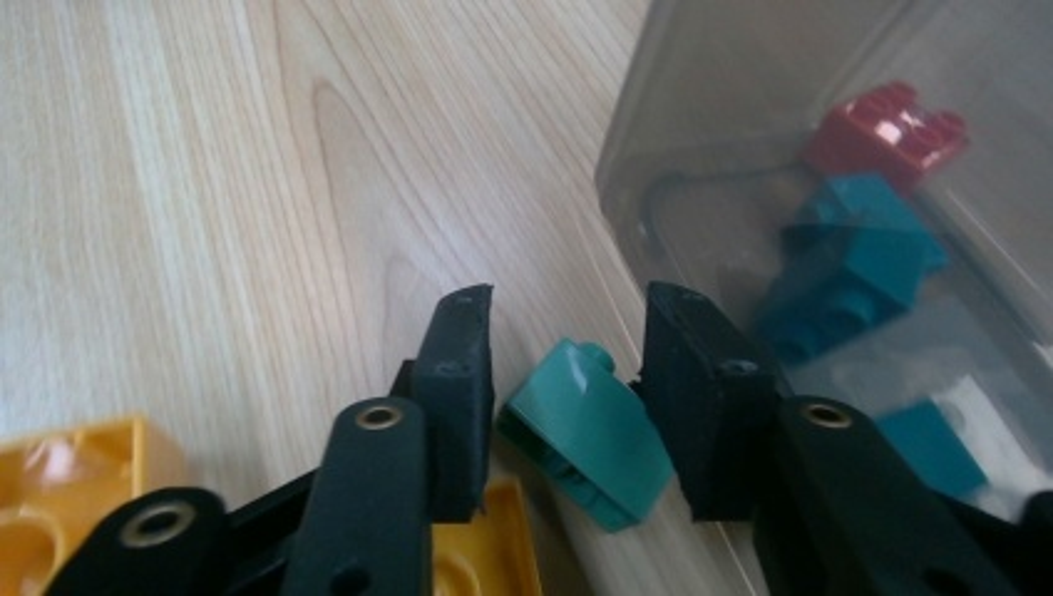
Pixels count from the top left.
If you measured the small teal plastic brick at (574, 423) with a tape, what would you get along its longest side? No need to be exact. 28 mm
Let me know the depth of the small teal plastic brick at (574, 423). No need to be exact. 88 mm
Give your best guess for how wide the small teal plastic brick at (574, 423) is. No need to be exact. 20 mm
